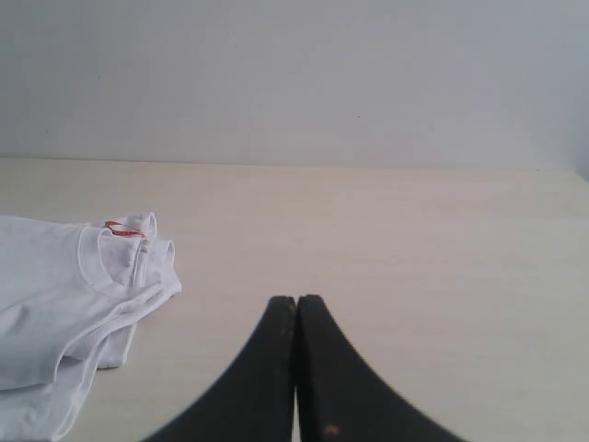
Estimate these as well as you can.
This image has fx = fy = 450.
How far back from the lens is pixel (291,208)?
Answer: The range from the camera to pixel (291,208) is 57 cm.
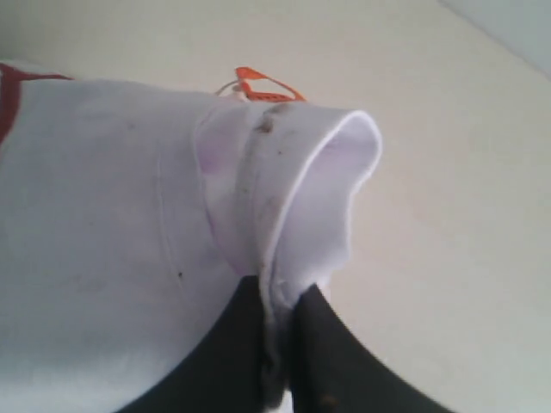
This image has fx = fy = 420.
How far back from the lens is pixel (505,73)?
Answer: The range from the camera to pixel (505,73) is 35 cm.
